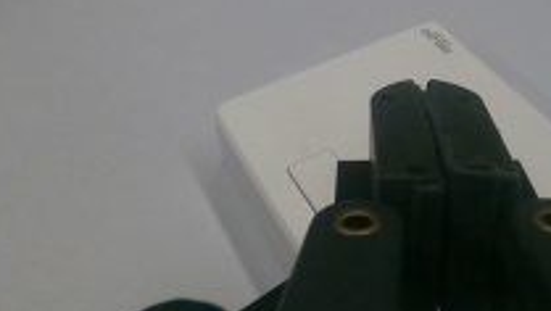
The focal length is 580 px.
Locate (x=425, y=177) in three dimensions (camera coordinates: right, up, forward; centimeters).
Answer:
(2.0, -0.3, 7.5)

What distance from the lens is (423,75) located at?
7.21 inches

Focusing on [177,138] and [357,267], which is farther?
[177,138]

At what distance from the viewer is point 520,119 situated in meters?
0.167

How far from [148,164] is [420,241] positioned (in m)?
0.141

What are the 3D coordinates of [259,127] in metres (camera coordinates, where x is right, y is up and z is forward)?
(-0.004, 0.009, 0.175)

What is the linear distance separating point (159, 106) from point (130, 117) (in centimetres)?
1.1

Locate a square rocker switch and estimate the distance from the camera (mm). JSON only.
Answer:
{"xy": [312, 172], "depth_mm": 162}

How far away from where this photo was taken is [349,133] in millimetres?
171

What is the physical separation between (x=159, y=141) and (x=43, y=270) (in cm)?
5.4

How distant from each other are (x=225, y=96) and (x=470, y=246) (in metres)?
0.156

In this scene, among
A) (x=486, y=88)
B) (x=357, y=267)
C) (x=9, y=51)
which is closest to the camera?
(x=357, y=267)

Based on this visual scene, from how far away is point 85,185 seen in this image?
19.9 centimetres

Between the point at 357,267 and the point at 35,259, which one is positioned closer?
the point at 357,267

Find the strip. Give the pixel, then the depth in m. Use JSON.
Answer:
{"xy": [328, 122], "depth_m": 0.174}

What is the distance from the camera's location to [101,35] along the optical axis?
250 mm

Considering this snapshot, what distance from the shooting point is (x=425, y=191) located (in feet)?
0.244

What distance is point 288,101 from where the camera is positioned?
18.1cm

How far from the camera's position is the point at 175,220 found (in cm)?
18.7
